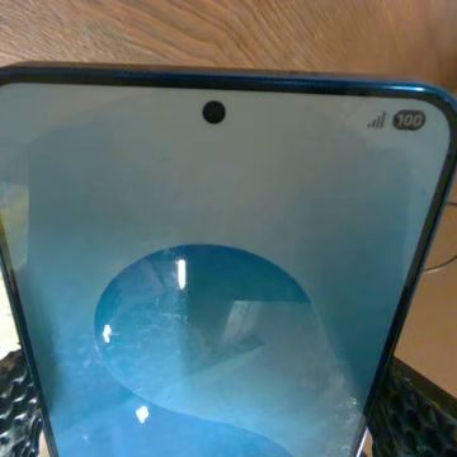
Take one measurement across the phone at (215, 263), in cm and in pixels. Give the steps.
Actual size ≈ 7.6 cm
Opposite edges: (0, 258), (420, 268)
Size in the image = √((420 − 0)² + (268 − 258)²) = 420 px
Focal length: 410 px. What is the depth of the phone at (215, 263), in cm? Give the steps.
Depth = focal length × actual size ÷ size in the image = 410 × 7.6 ÷ 420 = 7.4 cm
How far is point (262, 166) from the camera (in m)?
0.07
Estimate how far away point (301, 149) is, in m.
0.06
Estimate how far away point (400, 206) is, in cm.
6.8
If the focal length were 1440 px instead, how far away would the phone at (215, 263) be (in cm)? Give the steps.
Depth = focal length × actual size ÷ size in the image = 1440 × 7.6 ÷ 420 = 26.1 cm
